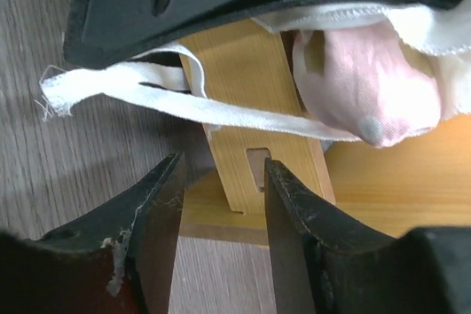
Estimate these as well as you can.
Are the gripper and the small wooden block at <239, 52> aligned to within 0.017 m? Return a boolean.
False

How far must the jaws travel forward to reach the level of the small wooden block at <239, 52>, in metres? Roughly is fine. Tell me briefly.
Roughly 0.02 m.

